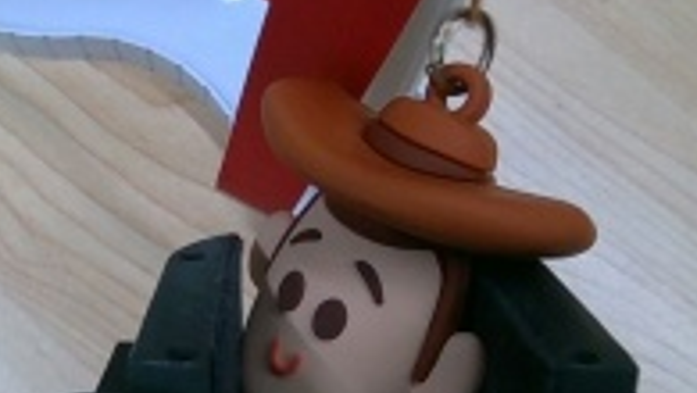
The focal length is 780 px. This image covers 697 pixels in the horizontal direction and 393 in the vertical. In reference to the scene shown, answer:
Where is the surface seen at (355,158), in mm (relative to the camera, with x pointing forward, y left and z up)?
(90, -1, 4)

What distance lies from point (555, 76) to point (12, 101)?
0.170 m

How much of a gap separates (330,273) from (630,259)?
0.587ft

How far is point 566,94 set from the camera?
0.256m

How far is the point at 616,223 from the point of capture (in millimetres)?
249

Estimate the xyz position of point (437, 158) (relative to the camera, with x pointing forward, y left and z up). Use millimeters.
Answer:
(90, -10, 4)

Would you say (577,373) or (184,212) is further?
(184,212)

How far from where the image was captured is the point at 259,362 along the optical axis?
93 mm

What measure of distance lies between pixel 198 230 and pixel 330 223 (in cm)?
14.3

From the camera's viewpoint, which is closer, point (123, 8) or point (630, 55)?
point (123, 8)

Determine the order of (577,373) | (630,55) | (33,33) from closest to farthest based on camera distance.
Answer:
(577,373)
(33,33)
(630,55)

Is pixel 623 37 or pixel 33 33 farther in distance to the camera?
pixel 623 37

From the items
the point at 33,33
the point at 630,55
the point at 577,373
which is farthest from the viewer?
the point at 630,55

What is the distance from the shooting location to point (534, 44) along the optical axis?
25.8 centimetres

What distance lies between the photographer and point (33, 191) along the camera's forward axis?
0.748ft

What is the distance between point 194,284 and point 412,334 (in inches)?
1.04

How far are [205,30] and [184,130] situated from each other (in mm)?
30

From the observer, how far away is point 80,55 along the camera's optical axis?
23.6 cm

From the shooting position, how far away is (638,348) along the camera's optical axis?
0.793 feet

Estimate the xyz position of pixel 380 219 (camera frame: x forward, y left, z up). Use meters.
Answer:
(0.090, -0.004, -0.003)

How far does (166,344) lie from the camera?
7.7 centimetres

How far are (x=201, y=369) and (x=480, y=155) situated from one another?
0.131 ft

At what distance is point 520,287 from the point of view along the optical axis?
0.092 meters
